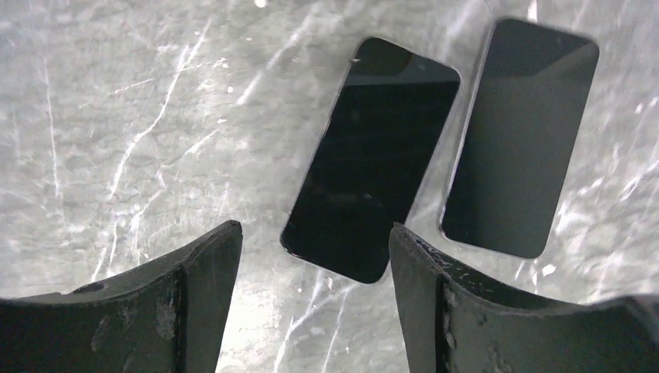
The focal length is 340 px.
1. The bare phone seen at (399, 91) width?
~6.8 centimeters
2. What is the real-world size of the bare phone seen at (399, 91) at its longest?
~14.6 centimeters
3. Say the depth of the bare phone seen at (399, 91).
~21.0 centimeters
